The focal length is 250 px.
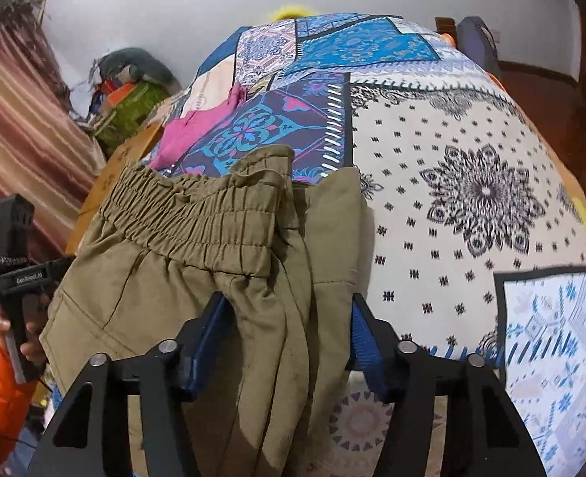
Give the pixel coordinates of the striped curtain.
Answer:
(15, 132)

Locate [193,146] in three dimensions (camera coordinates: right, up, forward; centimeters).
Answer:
(-12.6, 11.7, 28.4)

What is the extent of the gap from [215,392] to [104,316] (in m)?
0.093

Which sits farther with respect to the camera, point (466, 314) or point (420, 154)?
point (420, 154)

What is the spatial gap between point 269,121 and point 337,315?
0.648ft

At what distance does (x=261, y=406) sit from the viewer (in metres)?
0.086

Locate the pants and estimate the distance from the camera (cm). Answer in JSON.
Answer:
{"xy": [197, 261], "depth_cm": 13.2}

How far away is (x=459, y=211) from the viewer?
0.476ft

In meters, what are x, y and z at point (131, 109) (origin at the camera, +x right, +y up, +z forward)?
(-1.009, 0.812, 1.157)

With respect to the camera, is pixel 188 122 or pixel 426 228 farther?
pixel 188 122

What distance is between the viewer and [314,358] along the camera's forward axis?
0.102m

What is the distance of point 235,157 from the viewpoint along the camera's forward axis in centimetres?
21.2

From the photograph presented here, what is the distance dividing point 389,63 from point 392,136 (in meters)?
0.187

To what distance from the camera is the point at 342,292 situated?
0.114 meters

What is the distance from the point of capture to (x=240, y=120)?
0.253 meters

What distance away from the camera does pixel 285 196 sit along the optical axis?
141 millimetres

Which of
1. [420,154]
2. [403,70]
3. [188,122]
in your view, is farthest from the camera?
[188,122]

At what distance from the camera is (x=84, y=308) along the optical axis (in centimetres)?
11.8

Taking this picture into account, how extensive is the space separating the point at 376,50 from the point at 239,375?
45.4 cm
